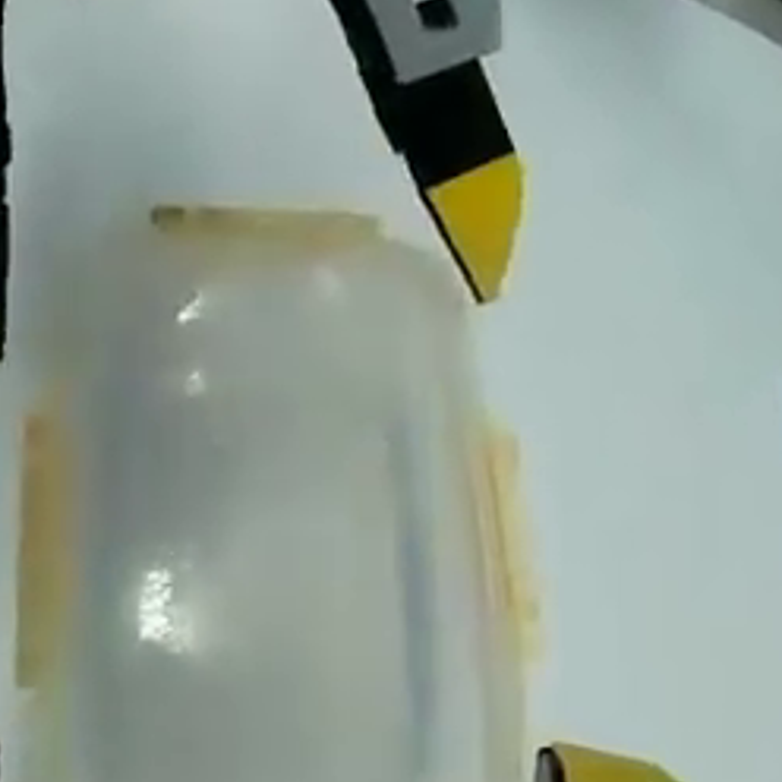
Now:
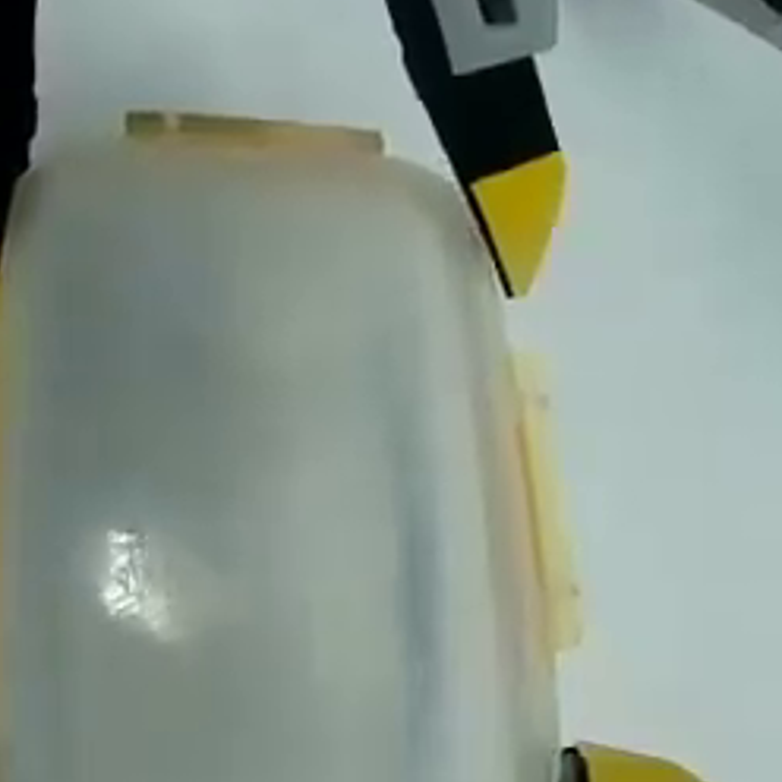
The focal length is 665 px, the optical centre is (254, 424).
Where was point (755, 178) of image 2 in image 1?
[725, 136]
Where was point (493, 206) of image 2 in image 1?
moved
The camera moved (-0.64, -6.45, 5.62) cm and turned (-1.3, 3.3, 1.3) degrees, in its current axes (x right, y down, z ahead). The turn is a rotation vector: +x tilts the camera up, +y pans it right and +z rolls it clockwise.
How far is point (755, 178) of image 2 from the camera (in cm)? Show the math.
Match in image 1: (725, 136)
Lens distortion: too large to triangulate
Depth by eye ~ 30.9 cm
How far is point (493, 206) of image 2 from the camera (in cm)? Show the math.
Match in image 1: it moved, so can't triangulate
Depth by eye ~ 11.9 cm
